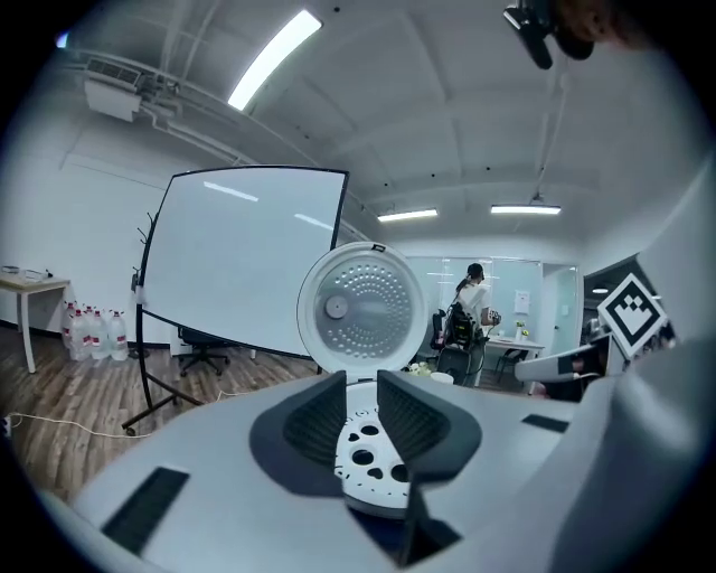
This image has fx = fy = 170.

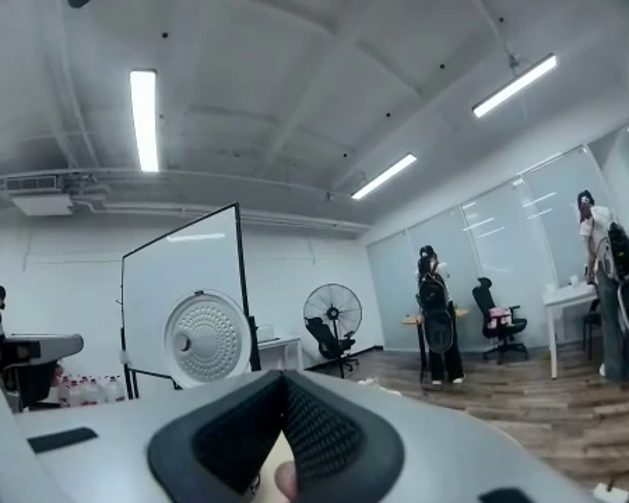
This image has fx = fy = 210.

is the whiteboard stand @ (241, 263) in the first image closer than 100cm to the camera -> yes
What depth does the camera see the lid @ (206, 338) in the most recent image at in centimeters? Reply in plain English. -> It's 45.1cm away.
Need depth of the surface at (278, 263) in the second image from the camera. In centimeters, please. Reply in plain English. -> 374.2cm from the camera.
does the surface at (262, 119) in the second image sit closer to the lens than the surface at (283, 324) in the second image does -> yes
